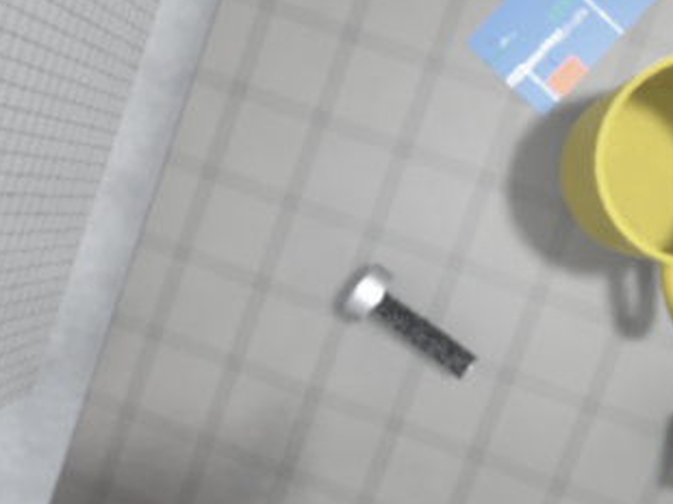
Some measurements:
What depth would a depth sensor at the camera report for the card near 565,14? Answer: 39.4 centimeters
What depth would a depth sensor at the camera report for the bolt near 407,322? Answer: 39.2 centimeters
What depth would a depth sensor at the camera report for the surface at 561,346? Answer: 40.4 centimeters
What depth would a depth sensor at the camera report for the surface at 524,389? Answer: 40.7 centimeters
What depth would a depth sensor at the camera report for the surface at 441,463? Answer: 41.4 centimeters
